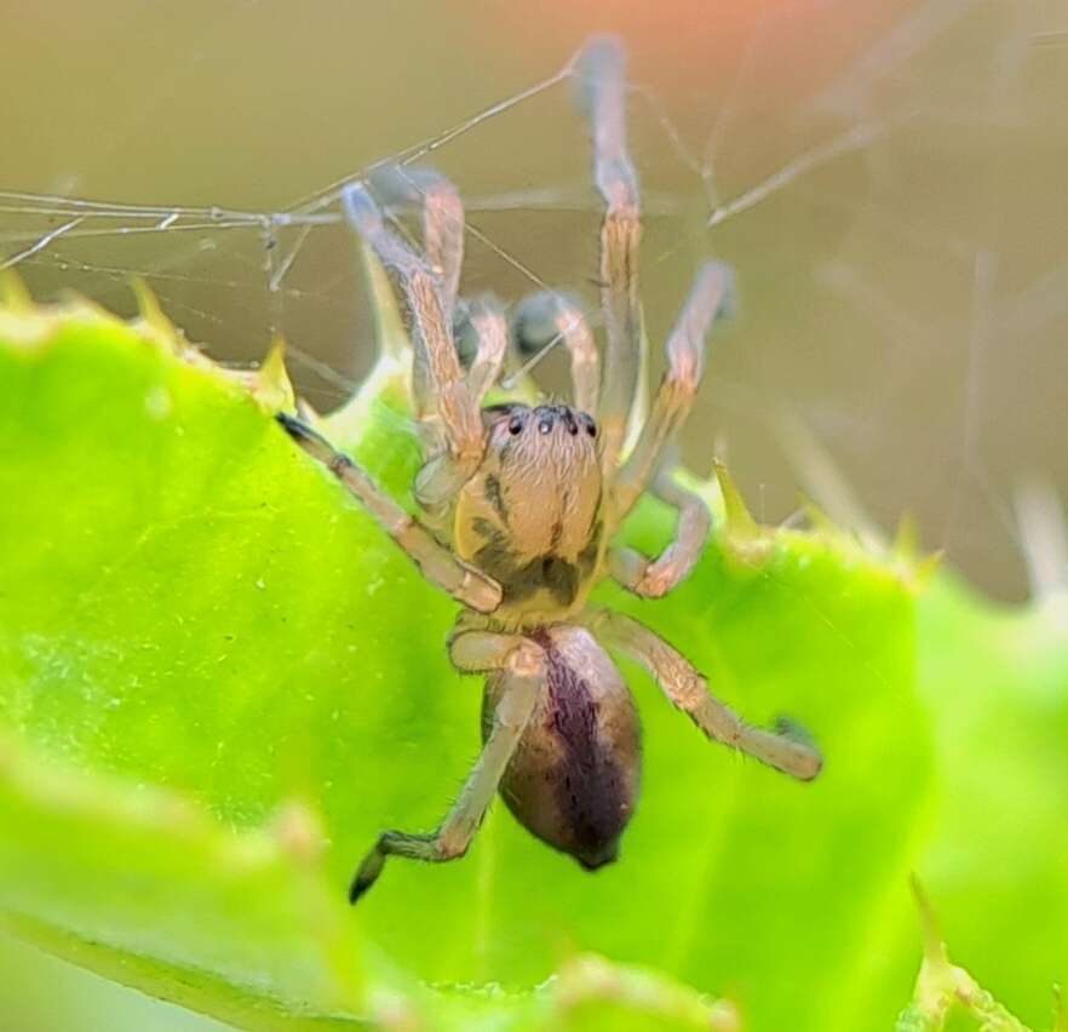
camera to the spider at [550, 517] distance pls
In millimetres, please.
45 mm.
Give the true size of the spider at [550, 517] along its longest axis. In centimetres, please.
1.7 cm.
